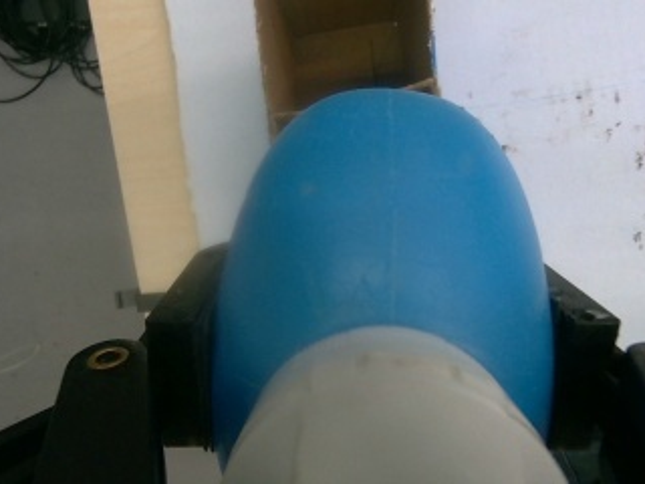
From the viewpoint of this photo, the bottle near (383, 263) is 2.5 inches away.
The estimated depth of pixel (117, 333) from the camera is 46.8 inches.
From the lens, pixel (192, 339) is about 2.8 inches away.
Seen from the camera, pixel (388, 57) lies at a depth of 15.7 inches.
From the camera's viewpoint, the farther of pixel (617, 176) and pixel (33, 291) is pixel (33, 291).
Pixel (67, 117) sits 44.8 inches from the camera.
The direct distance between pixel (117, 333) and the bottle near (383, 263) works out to 50.6 inches.
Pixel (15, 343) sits 48.6 inches from the camera.
